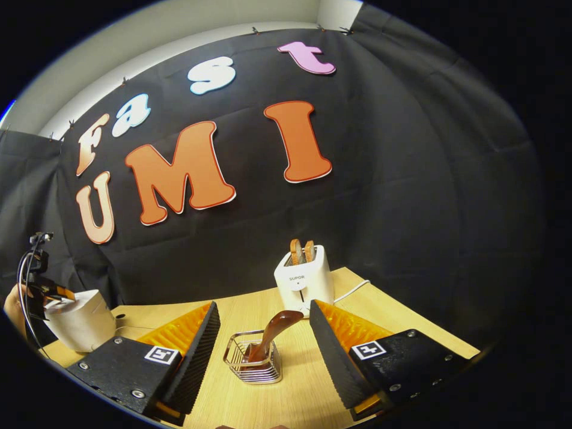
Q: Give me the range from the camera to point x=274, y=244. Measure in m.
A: around 0.597 m
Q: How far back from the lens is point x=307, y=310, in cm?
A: around 40.0 cm
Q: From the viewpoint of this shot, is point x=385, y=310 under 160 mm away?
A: no
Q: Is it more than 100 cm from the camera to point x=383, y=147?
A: no
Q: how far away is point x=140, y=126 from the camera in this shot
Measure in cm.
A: around 49.5 cm
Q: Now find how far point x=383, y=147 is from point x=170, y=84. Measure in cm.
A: around 84.9 cm
